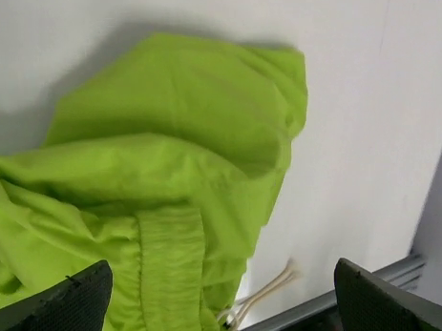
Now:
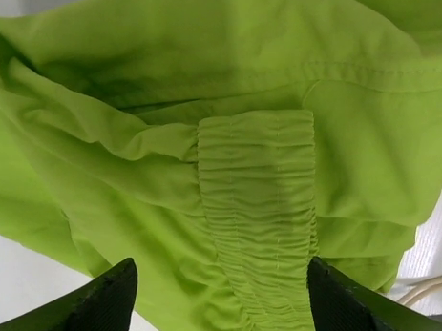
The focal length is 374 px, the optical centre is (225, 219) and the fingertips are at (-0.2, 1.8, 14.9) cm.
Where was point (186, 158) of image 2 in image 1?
[133, 238]
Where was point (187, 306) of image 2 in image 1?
out of view
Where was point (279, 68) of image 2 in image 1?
[179, 184]
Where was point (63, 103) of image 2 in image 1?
[55, 210]
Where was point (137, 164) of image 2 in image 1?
[101, 244]
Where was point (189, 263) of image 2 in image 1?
[116, 306]
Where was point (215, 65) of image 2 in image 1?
[141, 183]
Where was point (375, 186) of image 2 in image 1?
[230, 240]
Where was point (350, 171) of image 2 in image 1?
[218, 234]
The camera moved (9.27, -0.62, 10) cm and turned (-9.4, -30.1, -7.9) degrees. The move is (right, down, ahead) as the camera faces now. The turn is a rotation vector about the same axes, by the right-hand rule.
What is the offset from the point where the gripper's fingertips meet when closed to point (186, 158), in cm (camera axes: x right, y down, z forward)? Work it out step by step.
Match in image 1: (133, 238)
Lens distortion: small
Without the rotation = (133, 238) rotated by (9.4, 30.1, 7.9) degrees = (337, 176)
Disparity in x = 337 - 186 = 151 px
Pixels from centre = 337 - 225 = 112 px
Depth = (focal length * move right - pixels from centre * move ahead) / disparity = (374 * 9.27 - 112 * 10) / 151 = (3466.98 - 1120) / 151 = 2346.98 / 151 = 15.5 cm
Right of the camera = (x - centre x) * depth / focal length = (186 - 225) * 15.5 / 374 = -1.6 cm
Down from the camera = (y - centre y) * depth / focal length = (158 - 219) * 15.5 / 374 = -2.5 cm
Offset = (right, down, depth) - fingertips = (-1.6, -2.5, 15.5) - (-0.2, 1.8, 14.9) = (-1.4, -4.3, 0.6) cm
Between the fingers? no
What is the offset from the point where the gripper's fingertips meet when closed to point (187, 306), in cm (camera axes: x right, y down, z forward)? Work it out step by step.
Match in image 1: out of view, so can't triangulate
Depth ≈ 22.7 cm
Right of the camera = (x - centre x) * depth / focal length = (187 - 225) * 22.7 / 374 = -2.3 cm
Down from the camera = (y - centre y) * depth / focal length = (306 - 219) * 22.7 / 374 = 5.3 cm
Offset = (right, down, depth) - fingertips = (-2.3, 5.3, 22.7) - (-0.2, 1.8, 14.9) = (-2.1, 3.5, 7.8) cm
Between the fingers? no
